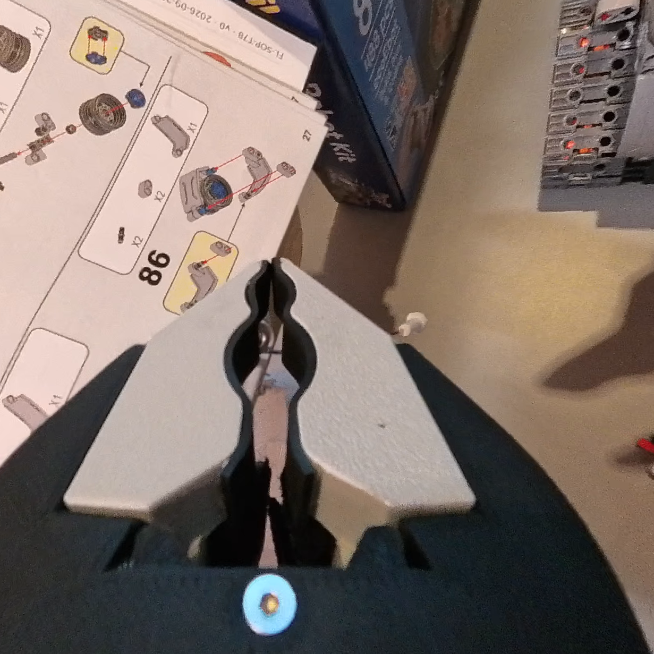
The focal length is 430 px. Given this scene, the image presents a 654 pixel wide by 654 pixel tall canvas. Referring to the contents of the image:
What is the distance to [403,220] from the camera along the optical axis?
326 mm

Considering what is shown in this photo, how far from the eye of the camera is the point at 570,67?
0.235 m

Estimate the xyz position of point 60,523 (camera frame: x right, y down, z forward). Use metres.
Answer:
(-0.039, 0.028, 0.058)

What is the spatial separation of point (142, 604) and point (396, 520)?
3.6 cm

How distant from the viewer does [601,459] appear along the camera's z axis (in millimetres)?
257

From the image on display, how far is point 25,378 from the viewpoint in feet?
0.437

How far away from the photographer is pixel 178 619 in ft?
0.156

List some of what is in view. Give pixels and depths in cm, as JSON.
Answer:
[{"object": "instruction booklet", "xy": [73, 184], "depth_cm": 13.5}]

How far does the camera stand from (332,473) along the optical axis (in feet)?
0.228

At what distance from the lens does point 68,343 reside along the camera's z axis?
0.136 metres

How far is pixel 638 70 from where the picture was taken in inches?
7.67

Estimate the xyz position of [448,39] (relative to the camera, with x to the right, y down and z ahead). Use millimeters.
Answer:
(81, -202, 303)

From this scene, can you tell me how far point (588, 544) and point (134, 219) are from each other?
145 millimetres
